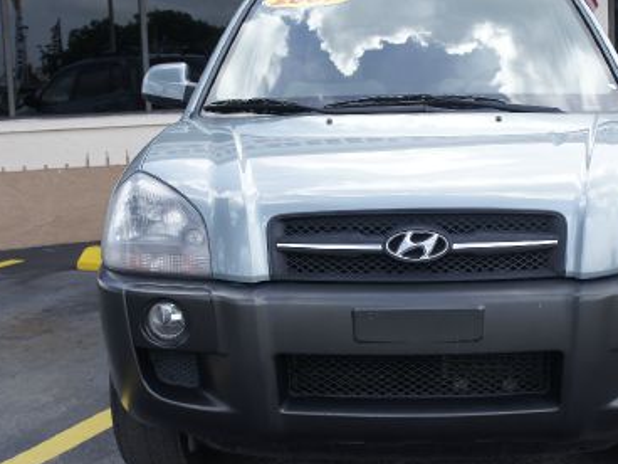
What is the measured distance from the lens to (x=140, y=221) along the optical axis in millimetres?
2620

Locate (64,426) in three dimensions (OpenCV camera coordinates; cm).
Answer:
(-98, 78, 384)

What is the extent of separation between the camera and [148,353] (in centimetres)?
255

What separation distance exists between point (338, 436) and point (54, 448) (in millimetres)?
1615

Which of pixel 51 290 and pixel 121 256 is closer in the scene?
pixel 121 256

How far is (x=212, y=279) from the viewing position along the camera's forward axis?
8.04 feet

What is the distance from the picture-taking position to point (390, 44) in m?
3.49

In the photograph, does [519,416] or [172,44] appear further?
[172,44]

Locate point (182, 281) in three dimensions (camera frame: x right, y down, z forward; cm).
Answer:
(-33, 13, 248)

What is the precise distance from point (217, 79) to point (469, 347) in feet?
5.60

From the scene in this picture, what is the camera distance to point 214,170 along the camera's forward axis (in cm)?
262

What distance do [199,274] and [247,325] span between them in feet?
0.70

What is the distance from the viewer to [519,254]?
2366mm

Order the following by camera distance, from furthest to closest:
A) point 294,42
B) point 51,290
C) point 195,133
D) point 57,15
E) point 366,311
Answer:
point 57,15 → point 51,290 → point 294,42 → point 195,133 → point 366,311

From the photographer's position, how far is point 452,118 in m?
2.96

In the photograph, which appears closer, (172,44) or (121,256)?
(121,256)

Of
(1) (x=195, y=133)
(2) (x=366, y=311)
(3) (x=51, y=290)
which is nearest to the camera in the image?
(2) (x=366, y=311)

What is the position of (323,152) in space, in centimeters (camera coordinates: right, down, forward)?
(4, -23, 265)

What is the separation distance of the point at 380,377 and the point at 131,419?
0.91 metres

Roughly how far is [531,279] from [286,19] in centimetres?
181

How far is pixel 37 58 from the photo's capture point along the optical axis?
918 cm

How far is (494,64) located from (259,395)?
5.37 ft

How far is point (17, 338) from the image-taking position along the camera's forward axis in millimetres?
5289
